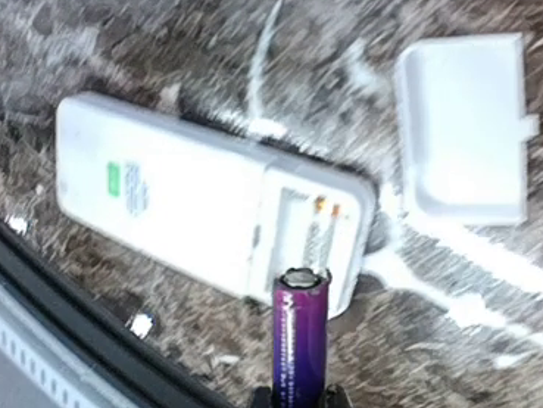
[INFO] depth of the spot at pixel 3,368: 35.1 cm
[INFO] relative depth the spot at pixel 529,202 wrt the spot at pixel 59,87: -7.6 cm
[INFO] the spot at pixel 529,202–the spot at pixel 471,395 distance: 8.2 cm
